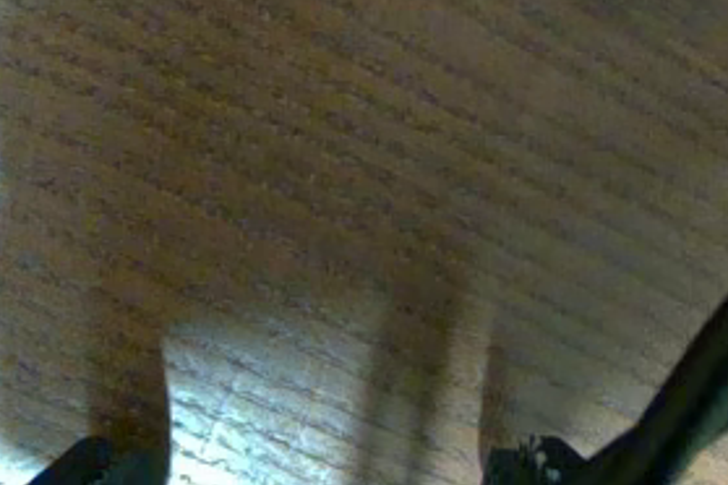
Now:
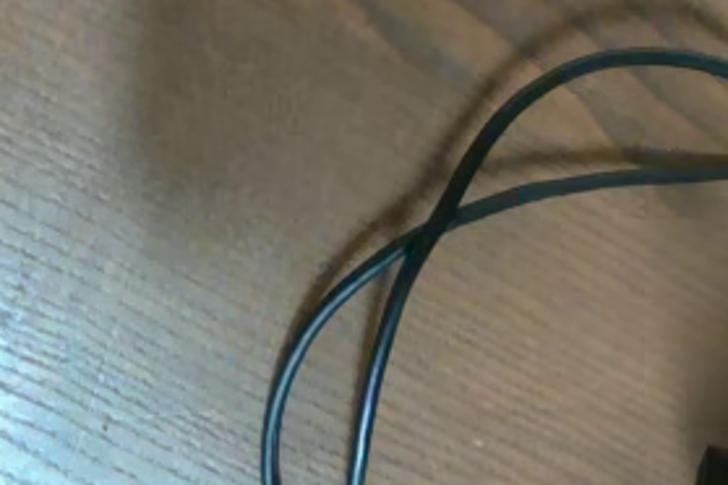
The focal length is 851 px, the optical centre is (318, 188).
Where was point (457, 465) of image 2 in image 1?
out of view
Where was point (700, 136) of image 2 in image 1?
out of view
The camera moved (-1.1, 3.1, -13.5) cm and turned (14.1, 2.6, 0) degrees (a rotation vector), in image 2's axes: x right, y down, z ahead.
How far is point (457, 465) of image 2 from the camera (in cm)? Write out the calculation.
Match in image 1: out of view, so can't triangulate
Estimated depth: about 23.2 cm
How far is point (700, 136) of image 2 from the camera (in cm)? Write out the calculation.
Match in image 1: out of view, so can't triangulate
Estimated depth: about 23.8 cm
